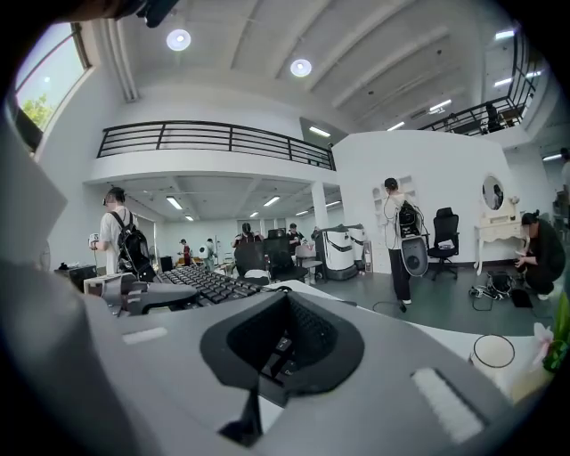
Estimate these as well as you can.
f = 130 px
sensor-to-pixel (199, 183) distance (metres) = 2.90
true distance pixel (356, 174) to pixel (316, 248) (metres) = 2.16
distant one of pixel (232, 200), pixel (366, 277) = pixel (232, 200)
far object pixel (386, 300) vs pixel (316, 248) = pixel (316, 248)
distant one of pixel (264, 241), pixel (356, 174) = pixel (356, 174)
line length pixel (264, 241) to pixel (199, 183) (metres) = 2.31
